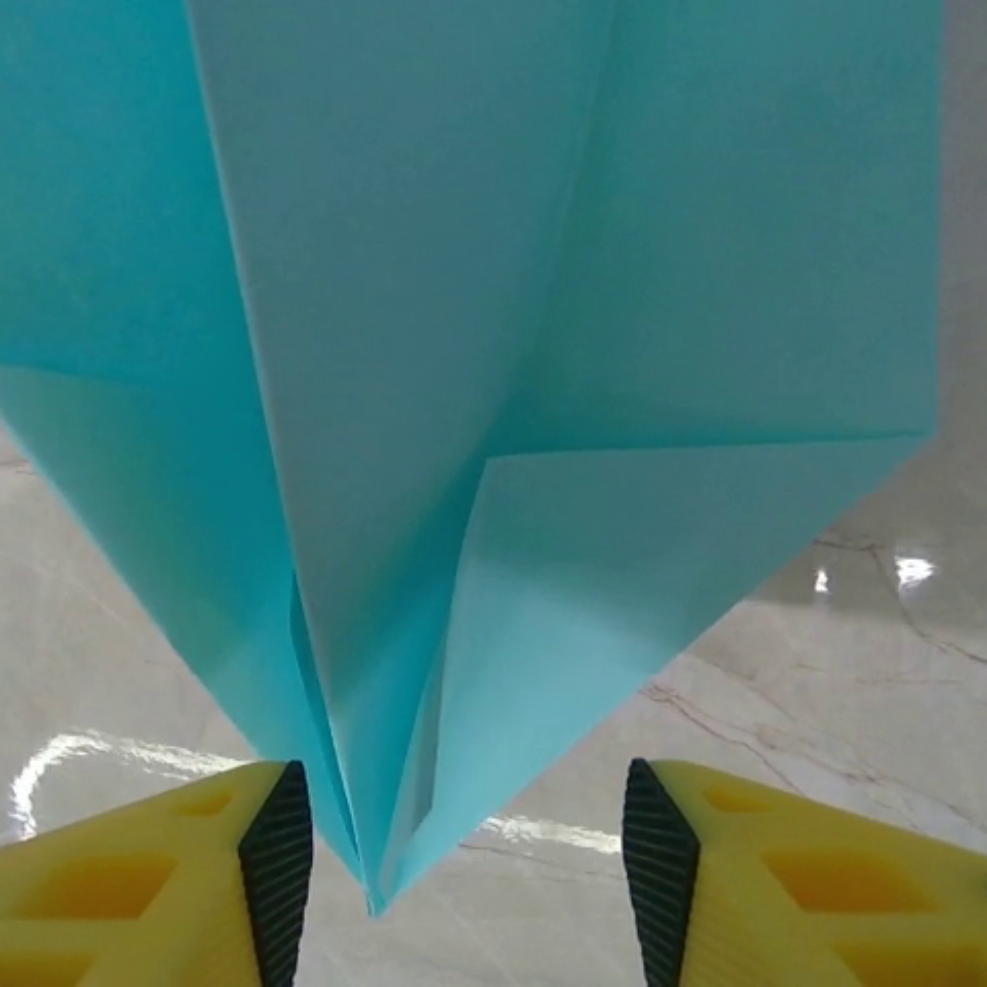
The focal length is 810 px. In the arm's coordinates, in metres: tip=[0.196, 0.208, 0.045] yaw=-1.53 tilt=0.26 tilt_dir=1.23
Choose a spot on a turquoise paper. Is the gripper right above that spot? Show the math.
Turquoise paper: pixel (582, 266)
Where the gripper would land: (502, 692)
Offset right in the image: about 0.008 m
Offset up in the image: about 0.056 m
Image right, in the arm's axes = (cos(yaw), sin(yaw)) = (cos(-1.53), sin(-1.53)) = (0.041, -0.999)
Image up, in the arm's axes = (-sin(yaw), cos(yaw)) = (0.999, 0.041)
Move = offset right * image right + offset up * image up = 0.008 * (0.041, -0.999) + 0.056 * (0.999, 0.041) = (0.056, -0.006) m
Goal = tip + move = (0.196, 0.208) + (0.056, -0.006) = (0.252, 0.202) m
Distance to move = sqrt(0.056^2 + (-0.006)^2) = 0.056 m
Lined up (within 0.02 m)? 0.056 >= 0.02, so no
